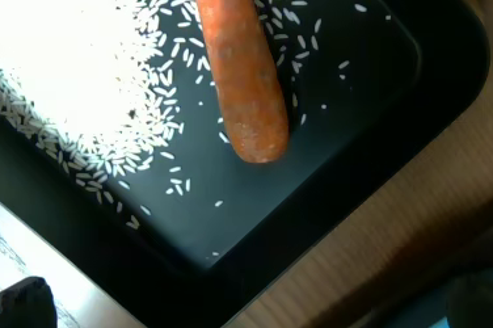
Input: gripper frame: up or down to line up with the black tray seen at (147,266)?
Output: Shift down.
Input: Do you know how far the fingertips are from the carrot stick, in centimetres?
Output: The gap is 10.7cm.
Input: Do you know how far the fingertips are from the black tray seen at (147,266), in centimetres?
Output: The gap is 12.9cm.
